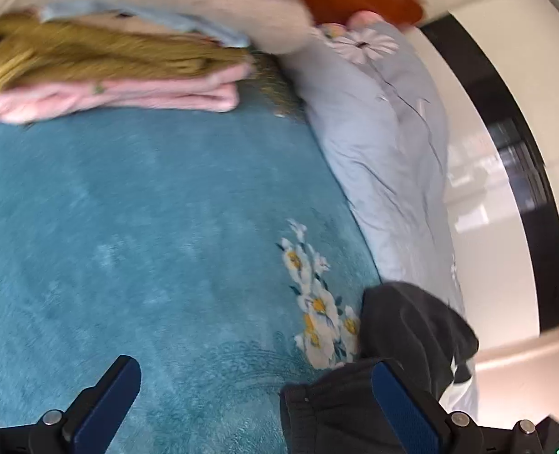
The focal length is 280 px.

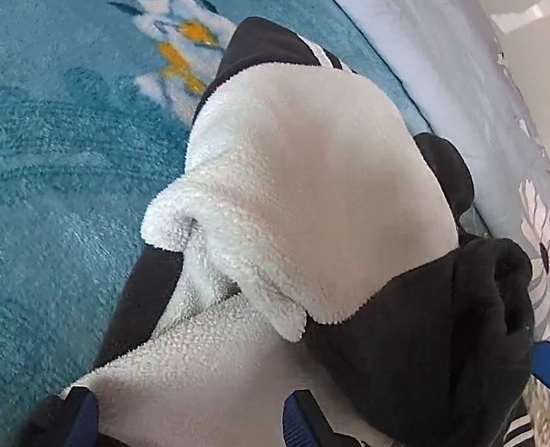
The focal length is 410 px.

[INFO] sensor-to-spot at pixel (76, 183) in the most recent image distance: 141mm
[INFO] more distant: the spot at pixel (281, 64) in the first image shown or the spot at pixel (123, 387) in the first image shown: The spot at pixel (281, 64) in the first image shown
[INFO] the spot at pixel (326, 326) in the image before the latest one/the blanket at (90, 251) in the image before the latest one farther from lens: The spot at pixel (326, 326) in the image before the latest one
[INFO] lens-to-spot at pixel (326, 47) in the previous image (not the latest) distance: 537mm
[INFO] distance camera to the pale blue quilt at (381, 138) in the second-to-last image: 551mm
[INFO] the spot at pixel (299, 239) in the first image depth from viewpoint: 350mm
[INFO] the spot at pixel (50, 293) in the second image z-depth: 121mm
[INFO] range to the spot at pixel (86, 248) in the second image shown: 135mm
